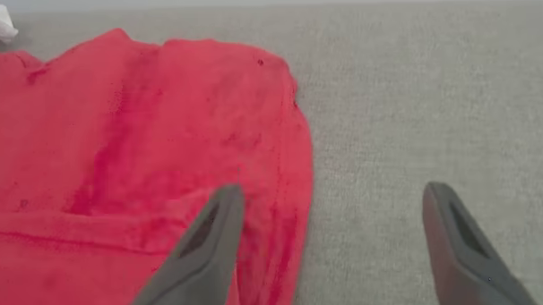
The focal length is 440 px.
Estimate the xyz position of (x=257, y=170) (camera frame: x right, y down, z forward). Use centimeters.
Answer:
(-0.6, 0.9, 23.0)

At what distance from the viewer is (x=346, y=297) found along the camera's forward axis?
0.623ft

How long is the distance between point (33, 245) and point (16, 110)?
112mm

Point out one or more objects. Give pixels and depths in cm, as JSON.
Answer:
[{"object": "garment", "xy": [18, 246], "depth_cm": 22.7}]

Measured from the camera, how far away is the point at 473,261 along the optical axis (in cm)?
8.2

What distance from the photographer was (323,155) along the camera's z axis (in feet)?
0.79

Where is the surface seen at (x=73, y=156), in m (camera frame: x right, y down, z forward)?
(-0.108, 0.002, 0.257)

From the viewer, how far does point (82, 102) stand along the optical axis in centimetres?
27.8

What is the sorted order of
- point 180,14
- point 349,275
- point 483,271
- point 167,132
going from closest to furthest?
1. point 483,271
2. point 349,275
3. point 167,132
4. point 180,14

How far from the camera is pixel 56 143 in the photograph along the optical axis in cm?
26.8

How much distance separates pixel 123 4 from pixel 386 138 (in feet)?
1.52

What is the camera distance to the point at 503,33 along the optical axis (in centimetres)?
29.1

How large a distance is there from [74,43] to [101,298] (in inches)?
9.74

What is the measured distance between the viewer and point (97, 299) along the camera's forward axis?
20.2 centimetres

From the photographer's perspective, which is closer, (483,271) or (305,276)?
(483,271)

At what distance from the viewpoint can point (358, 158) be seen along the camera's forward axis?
23.4cm

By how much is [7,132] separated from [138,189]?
10.6 cm

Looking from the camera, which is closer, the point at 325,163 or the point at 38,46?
the point at 325,163
